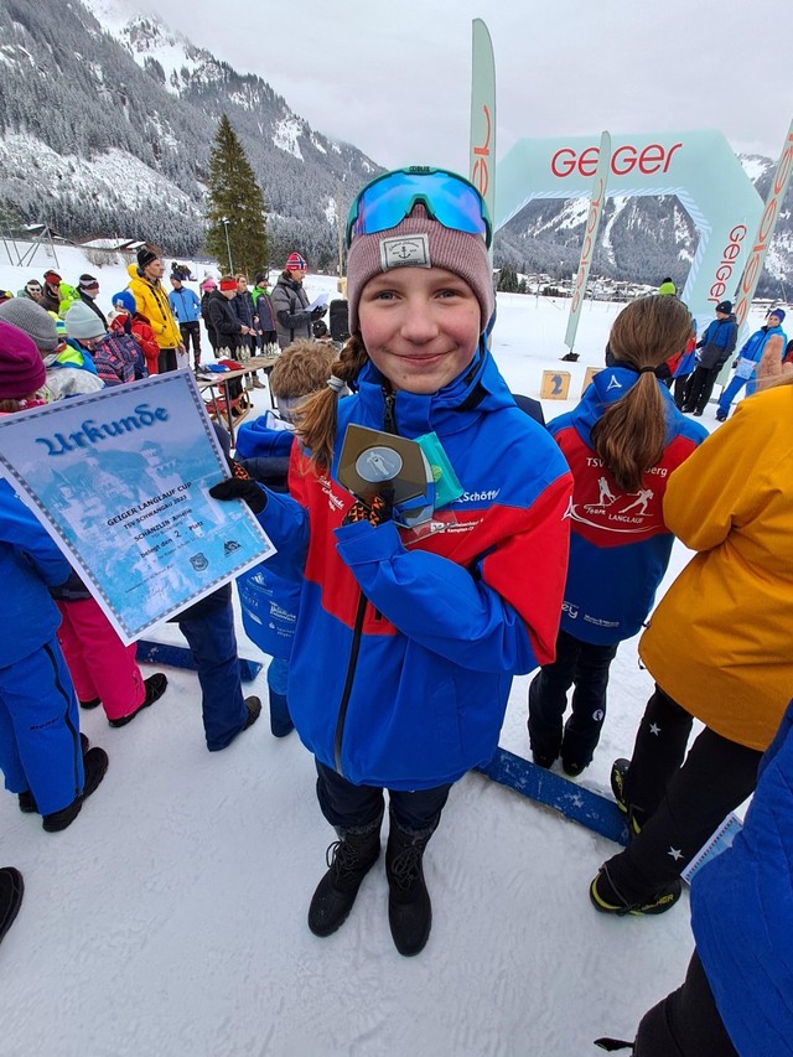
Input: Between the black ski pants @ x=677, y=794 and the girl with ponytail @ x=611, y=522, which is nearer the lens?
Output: The black ski pants is nearer the lens.
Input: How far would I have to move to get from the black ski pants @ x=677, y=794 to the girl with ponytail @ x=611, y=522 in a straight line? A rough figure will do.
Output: 26in or so.
